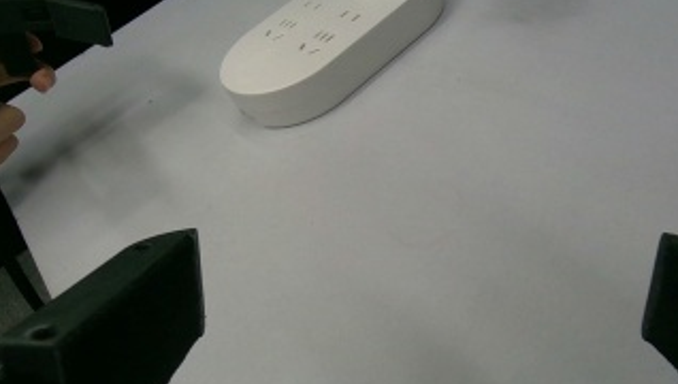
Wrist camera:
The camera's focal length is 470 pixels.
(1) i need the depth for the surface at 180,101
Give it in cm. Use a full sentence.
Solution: The camera sees the surface at 180,101 at a depth of 39.0 centimeters.
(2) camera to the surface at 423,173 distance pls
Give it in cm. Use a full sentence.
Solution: The camera sees the surface at 423,173 at a depth of 24.2 centimeters.
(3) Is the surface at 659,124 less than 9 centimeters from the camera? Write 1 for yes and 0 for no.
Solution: 0
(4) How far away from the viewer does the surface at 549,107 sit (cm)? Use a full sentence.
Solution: The surface at 549,107 lies at roughly 23.8 centimeters from the camera.
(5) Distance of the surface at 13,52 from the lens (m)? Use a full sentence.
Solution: Measured from the camera, the surface at 13,52 is 0.328 meters away.
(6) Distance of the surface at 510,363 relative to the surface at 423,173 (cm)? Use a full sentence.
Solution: The direct distance between the surface at 423,173 and the surface at 510,363 works out to 10.8 centimeters.
